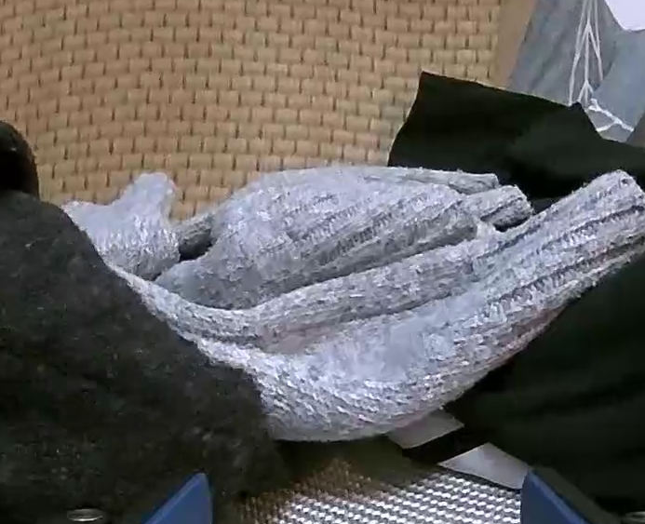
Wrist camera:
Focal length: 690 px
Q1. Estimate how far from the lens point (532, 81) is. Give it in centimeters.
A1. Close to 55.0cm.

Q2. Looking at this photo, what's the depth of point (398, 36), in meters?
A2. Looks like 0.528m.

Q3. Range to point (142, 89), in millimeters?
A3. 514mm, roughly.

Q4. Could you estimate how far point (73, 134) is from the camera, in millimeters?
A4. Looks like 513mm.

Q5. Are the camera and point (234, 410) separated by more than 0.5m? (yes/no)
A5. no

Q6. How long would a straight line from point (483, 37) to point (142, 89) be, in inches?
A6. roughly 10.5in

